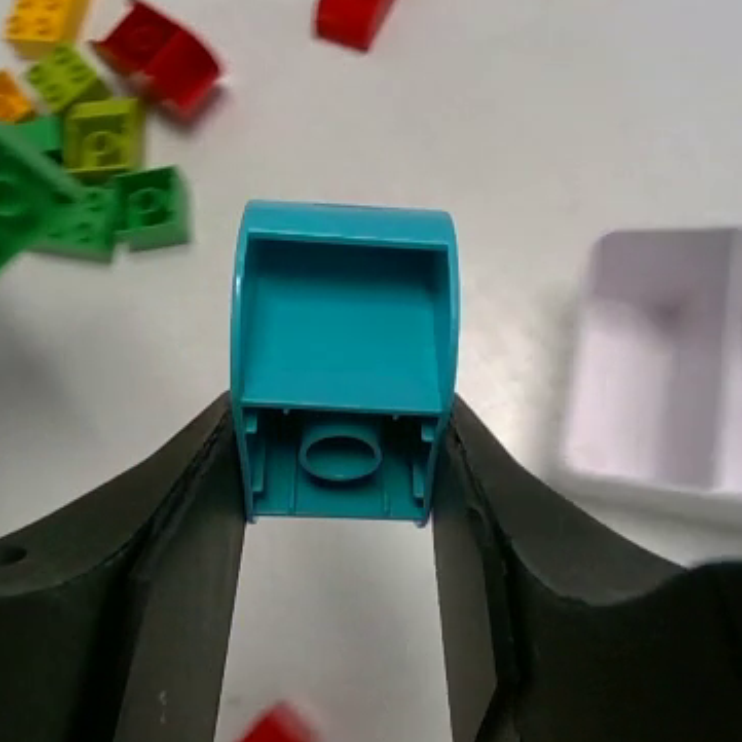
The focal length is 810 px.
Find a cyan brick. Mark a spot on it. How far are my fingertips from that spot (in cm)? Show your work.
Where the fingertips would meet: at (342, 412), depth ≈ 14.9 cm
Cyan brick: at (344, 362), depth ≈ 12.8 cm
Ahead = object depth - fingertip depth = 12.8 - 14.9 = -2.1 cm
Right of the fingertips ≈ 0.1 cm
Down from the fingertips ≈ -1.0 cm
Straight-line distance = √(ahead² + right² + down²) = √((-2.1)² + 0.1² + (-1.0)²) = 2.3 cm
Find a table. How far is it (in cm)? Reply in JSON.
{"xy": [644, 21], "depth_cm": 40.8}
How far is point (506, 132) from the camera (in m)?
0.40
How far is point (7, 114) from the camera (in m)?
0.41
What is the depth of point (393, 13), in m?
0.43
